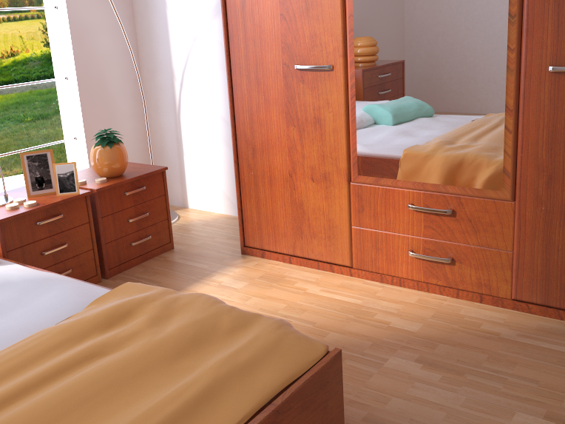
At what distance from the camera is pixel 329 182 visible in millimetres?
2797

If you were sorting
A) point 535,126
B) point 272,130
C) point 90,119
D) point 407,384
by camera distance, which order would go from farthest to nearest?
point 90,119
point 272,130
point 535,126
point 407,384

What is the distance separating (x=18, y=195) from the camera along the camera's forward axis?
112 inches

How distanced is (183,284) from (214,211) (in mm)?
1038

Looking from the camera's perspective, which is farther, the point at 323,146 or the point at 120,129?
the point at 120,129

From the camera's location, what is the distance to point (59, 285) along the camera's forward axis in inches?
85.1

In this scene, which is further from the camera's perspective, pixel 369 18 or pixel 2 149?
pixel 2 149

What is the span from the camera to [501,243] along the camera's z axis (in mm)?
2436

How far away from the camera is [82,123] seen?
3.63 meters

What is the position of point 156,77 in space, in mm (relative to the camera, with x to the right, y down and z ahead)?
(-743, -794, 3858)

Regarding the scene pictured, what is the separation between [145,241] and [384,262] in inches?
46.1

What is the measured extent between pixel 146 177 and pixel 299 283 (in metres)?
0.91

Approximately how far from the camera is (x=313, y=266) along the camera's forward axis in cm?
298

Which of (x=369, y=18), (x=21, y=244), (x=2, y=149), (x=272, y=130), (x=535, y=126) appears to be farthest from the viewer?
(x=2, y=149)

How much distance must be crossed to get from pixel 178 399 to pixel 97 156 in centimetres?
179

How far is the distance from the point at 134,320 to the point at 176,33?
89.2 inches

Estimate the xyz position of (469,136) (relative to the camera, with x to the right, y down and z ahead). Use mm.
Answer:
(682, -276, 2377)

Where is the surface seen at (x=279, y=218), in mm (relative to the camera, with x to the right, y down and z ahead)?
(-12, 30, 3012)

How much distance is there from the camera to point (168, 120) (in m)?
3.89

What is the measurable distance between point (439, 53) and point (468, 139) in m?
0.33

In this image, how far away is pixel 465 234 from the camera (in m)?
2.51

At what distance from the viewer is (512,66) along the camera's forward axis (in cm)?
222
